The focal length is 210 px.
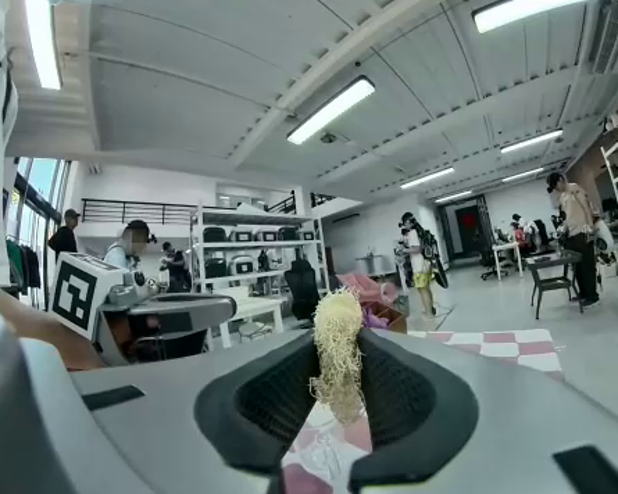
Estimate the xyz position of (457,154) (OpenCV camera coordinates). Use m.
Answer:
(3.168, -1.970, 3.548)

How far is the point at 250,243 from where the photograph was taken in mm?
3024

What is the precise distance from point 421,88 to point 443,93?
0.363 meters

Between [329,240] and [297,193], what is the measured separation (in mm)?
2025

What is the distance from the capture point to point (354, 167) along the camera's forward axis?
3.739 metres

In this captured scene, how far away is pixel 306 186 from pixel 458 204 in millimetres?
4232

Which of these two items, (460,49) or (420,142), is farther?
(420,142)

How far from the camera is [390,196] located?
4878 millimetres

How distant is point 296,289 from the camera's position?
3.018 metres

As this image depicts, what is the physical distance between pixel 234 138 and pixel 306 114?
1.121m

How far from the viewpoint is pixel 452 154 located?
3533 mm

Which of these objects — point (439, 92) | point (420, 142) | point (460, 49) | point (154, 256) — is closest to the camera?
point (460, 49)

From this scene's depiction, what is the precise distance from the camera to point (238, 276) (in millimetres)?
2660

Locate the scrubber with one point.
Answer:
(336, 364)

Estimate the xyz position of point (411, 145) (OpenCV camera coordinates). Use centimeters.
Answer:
(182.2, -183.9, 320.8)

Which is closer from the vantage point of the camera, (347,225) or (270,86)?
(270,86)

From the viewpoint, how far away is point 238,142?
2890 mm

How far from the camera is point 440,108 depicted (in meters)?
2.195
